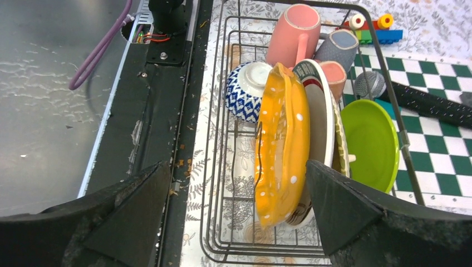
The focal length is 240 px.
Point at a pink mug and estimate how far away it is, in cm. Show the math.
Location: (295, 35)
Edge pixels: (273, 29), (317, 44)
Apparent size = sqrt((317 - 273)**2 + (44 - 29)**2) = 46 px
Real size ~ 7.4 cm
Distance from the camera = focal length * real size / apparent size = 240 * 7.4 / 46 = 38.6 cm
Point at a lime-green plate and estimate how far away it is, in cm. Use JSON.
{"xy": [369, 128], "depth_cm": 30.1}
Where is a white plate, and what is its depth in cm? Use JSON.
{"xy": [307, 69], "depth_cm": 27.5}
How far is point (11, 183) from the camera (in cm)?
35.4
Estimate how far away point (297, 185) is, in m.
0.208
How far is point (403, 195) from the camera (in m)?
0.387
